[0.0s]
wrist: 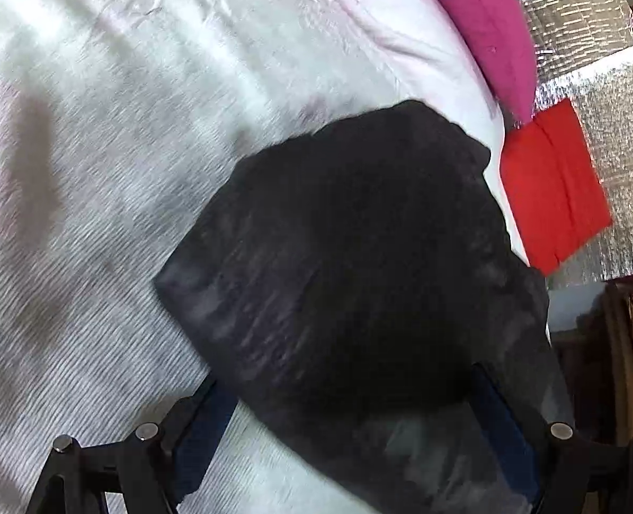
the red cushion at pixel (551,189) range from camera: 0.653 m
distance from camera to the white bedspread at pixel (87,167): 0.093 m
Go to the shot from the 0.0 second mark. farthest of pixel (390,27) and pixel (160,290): pixel (390,27)
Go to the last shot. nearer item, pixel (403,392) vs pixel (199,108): pixel (403,392)
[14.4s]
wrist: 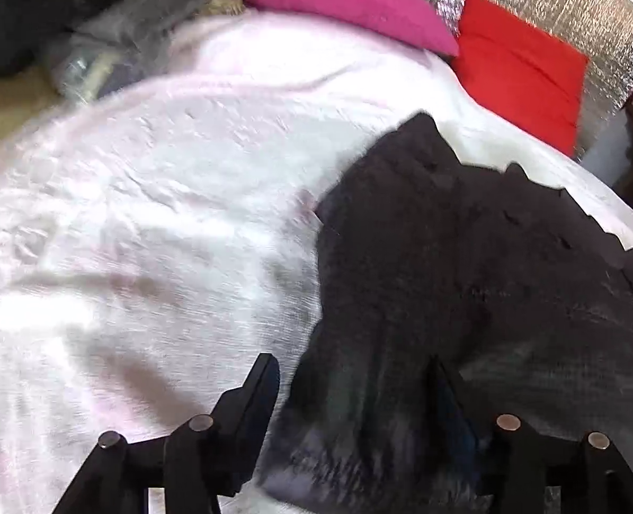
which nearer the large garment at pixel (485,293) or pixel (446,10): the large garment at pixel (485,293)
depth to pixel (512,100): 0.595 m
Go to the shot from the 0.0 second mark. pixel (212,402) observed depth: 0.093 m
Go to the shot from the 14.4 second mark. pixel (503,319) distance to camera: 0.134 m
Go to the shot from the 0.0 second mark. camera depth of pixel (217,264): 0.103 m
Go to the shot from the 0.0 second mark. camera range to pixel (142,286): 0.099 m
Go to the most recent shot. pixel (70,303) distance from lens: 0.160 m
